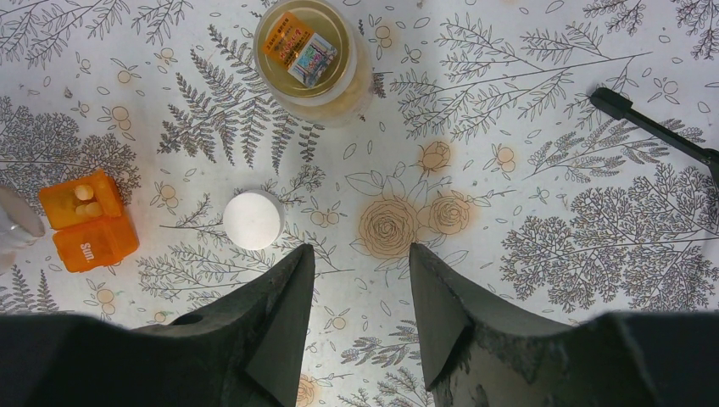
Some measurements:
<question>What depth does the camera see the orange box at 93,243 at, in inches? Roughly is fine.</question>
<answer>Close to 9 inches.</answer>
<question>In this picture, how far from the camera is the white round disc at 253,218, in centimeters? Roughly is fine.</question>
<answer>Estimated at 24 centimeters.</answer>
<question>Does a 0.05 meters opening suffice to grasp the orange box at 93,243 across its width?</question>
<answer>yes</answer>
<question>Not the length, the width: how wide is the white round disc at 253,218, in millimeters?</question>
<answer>That'd be about 40 millimeters.</answer>
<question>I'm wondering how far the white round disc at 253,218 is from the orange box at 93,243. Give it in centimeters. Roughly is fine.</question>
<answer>About 10 centimeters.</answer>
